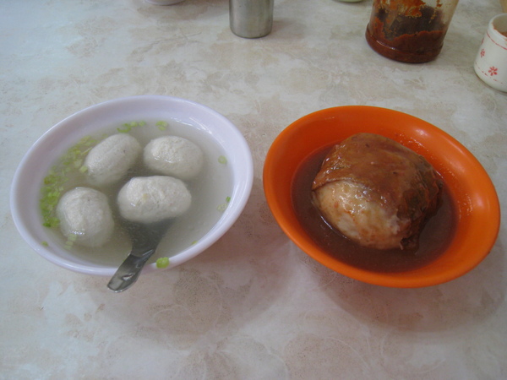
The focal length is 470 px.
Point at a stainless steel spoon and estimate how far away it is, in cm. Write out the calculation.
Position in the image: (138, 252)
Edge pixels: (115, 291), (164, 219)
Span in pixels = sqrt((164 - 115)^2 + (291 - 219)^2) = 87 px
Actual span: about 5.0 cm
Depth = focal length * actual span / span in pixels = 470 * 5.0 / 87 = 27.0 cm
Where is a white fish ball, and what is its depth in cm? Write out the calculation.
Position in the image: (153, 198)
Edge pixels: (117, 202), (190, 195)
Span in pixels = sqrt((190 - 117)^2 + (202 - 195)^2) = 73 px
Actual span: about 4.4 cm
Depth = focal length * actual span / span in pixels = 470 * 4.4 / 73 = 28.3 cm
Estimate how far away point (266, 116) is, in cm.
38.7
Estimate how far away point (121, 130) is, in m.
0.323
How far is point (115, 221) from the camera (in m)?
0.282
